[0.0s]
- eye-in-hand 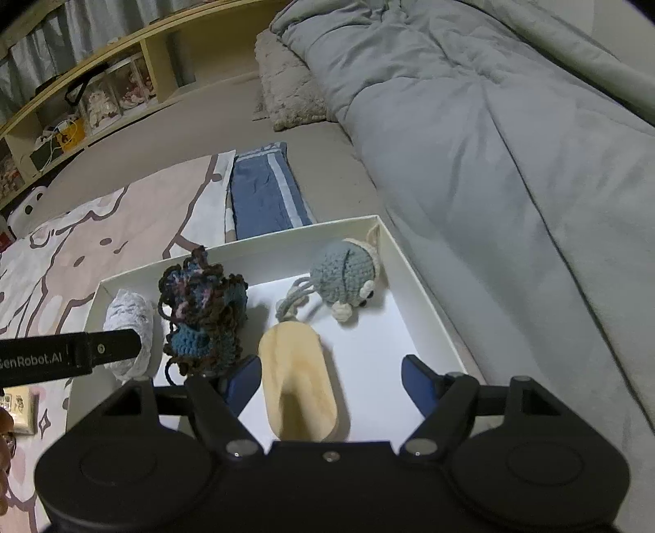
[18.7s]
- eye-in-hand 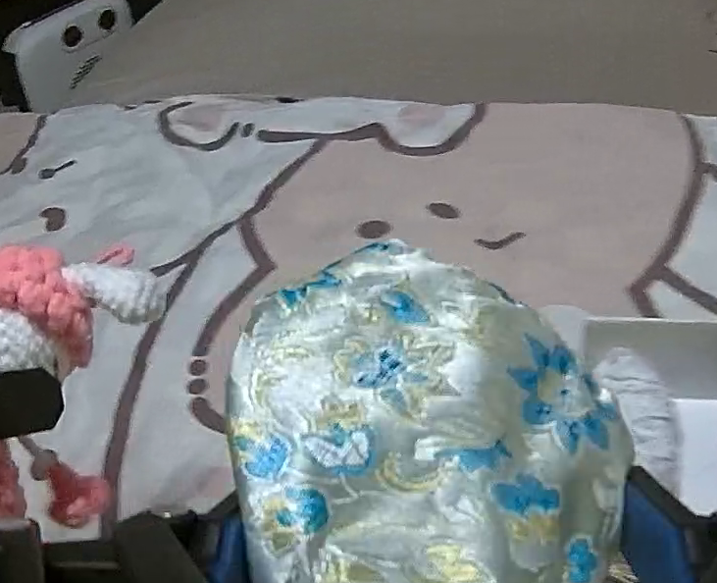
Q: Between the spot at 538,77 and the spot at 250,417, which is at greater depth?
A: The spot at 538,77.
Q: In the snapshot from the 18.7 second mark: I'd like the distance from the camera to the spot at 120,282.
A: 8.5 inches.
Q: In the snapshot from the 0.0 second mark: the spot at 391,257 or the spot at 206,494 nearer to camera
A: The spot at 206,494.
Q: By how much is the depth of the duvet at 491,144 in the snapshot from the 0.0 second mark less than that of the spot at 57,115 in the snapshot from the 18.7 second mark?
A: 17.8 inches.
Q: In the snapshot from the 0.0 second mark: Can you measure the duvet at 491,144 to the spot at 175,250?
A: 13.5 inches.
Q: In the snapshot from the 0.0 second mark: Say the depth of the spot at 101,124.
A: 29.3 inches.
